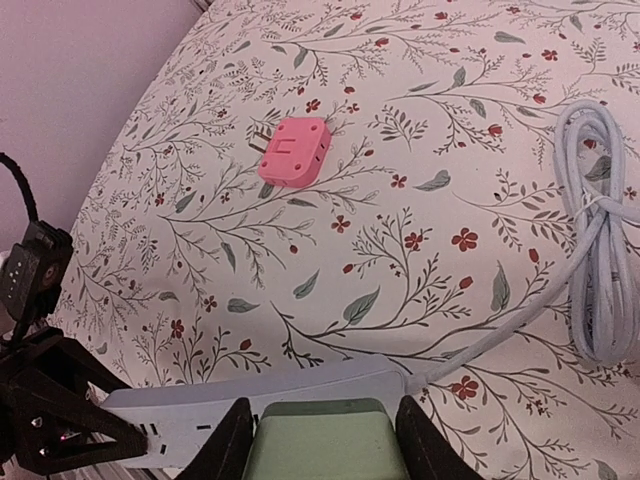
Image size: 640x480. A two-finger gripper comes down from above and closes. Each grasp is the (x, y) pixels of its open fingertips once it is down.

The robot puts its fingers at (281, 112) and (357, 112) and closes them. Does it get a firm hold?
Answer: No

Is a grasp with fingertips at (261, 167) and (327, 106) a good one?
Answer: No

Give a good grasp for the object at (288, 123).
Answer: [[262, 149], [340, 159]]

